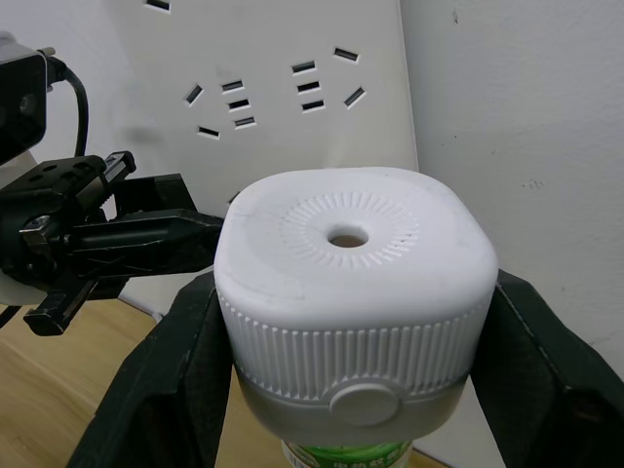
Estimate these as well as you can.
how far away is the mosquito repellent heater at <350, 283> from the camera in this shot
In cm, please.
Approximately 6.6 centimetres.
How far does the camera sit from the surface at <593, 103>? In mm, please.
Approximately 132 millimetres.
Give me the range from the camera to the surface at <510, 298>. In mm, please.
Approximately 74 millimetres.
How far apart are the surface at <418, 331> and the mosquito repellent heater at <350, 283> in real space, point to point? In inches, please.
Approximately 0.5 inches.
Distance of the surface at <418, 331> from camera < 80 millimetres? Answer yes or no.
Yes.
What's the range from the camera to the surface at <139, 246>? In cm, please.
Approximately 13.5 centimetres.
